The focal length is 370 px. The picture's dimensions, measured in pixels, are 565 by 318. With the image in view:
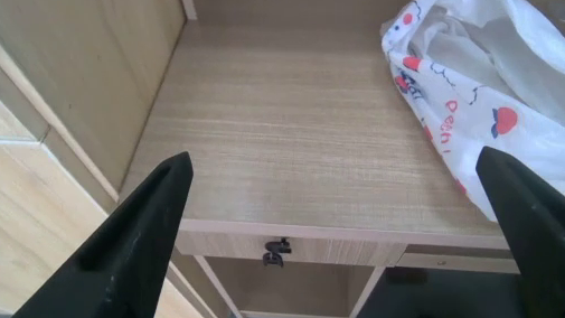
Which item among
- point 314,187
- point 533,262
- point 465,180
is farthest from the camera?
point 314,187

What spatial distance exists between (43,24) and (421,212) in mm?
355

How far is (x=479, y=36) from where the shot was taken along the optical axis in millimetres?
483

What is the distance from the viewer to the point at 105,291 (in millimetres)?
76

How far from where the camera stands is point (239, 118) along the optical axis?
1.422 feet

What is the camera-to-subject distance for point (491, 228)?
0.348m

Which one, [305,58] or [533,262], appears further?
[305,58]

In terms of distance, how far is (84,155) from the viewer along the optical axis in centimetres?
32.4

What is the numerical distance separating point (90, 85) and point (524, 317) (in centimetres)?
111.5

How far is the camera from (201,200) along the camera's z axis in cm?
37.0

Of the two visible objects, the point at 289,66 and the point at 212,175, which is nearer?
the point at 212,175

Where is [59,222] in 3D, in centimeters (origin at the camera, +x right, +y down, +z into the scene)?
(-23.5, 6.7, 39.3)

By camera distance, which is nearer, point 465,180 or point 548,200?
point 548,200

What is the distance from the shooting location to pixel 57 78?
28.7cm

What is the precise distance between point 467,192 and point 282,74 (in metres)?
0.263

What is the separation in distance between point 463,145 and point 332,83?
18.7 centimetres

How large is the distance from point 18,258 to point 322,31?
0.517m

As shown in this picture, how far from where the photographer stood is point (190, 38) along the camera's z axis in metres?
0.519

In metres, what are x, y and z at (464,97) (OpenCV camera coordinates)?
(0.176, -0.058, 0.347)

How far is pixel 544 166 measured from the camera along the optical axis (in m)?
0.290

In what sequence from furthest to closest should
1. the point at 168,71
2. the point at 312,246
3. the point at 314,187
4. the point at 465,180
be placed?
1. the point at 168,71
2. the point at 312,246
3. the point at 314,187
4. the point at 465,180

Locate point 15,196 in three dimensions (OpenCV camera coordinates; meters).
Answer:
(-0.253, 0.036, 0.354)

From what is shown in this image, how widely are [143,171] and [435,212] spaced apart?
30.4cm
